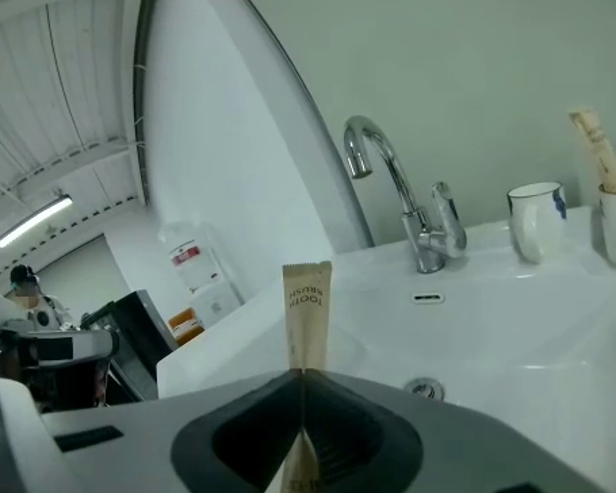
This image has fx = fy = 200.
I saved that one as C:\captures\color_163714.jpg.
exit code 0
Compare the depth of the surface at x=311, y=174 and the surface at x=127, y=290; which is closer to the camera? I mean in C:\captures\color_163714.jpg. surface at x=311, y=174
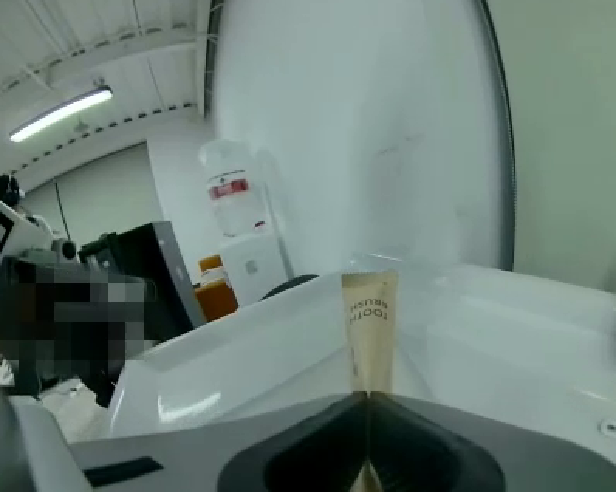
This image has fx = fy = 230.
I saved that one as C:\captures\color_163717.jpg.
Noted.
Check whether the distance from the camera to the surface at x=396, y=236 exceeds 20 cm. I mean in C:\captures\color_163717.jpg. yes
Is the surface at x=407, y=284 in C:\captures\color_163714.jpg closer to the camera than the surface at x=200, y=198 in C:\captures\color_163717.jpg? yes
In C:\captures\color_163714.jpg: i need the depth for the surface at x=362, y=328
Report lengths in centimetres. 39.1
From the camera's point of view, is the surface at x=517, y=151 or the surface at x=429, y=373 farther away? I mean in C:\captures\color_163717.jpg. surface at x=517, y=151
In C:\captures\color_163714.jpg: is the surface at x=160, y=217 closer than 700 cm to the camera yes
